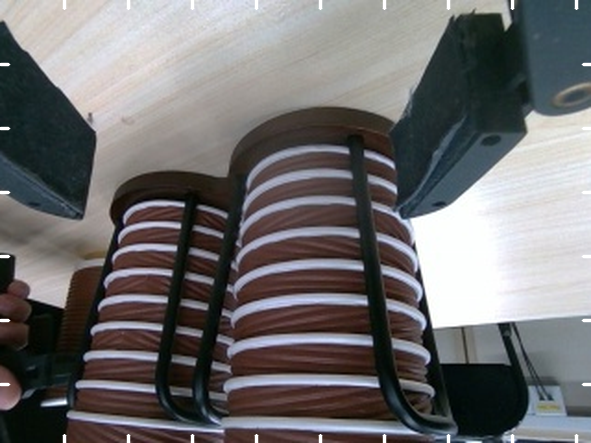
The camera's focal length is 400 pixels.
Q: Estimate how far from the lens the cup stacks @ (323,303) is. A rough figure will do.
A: 15 cm.
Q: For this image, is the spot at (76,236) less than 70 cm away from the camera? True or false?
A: True.
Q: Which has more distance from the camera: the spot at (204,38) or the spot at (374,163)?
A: The spot at (374,163).
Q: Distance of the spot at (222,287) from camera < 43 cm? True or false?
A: True.
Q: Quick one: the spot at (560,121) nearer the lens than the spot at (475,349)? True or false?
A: True.
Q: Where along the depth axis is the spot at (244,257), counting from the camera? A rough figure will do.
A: 18 cm.
